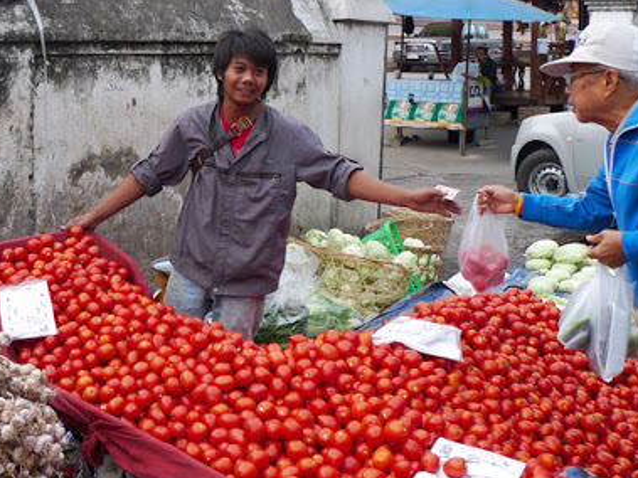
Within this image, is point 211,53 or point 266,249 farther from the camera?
point 211,53

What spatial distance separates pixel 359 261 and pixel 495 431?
8.32ft

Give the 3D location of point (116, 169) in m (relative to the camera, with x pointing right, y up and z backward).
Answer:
(-1.25, 0.43, -5.23)

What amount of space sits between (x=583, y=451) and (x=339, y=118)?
13.0 ft

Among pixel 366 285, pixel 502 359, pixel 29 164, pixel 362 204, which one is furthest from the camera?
pixel 362 204

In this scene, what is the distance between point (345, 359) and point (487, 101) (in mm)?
13941

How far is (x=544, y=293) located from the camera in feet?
20.4

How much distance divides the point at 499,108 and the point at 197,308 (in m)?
16.0

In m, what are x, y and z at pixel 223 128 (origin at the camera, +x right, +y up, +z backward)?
(-0.43, 0.49, -3.80)

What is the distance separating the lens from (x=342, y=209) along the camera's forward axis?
6.97 metres

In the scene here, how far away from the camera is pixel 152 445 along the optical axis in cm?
290

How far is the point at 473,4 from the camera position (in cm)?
1382

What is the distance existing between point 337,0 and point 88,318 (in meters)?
4.02

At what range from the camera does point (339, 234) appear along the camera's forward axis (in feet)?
21.0

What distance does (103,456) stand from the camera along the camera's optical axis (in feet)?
10.6

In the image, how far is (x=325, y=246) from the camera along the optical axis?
599 cm

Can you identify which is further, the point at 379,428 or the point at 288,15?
the point at 288,15

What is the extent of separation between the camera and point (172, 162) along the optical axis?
3.88 m

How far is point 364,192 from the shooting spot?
3726mm

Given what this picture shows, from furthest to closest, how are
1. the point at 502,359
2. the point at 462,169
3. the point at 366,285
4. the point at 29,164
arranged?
1. the point at 462,169
2. the point at 366,285
3. the point at 29,164
4. the point at 502,359

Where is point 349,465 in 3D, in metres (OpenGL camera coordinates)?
(0.09, -0.73, -2.82)

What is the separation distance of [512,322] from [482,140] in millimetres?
12983

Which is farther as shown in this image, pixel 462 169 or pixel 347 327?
pixel 462 169
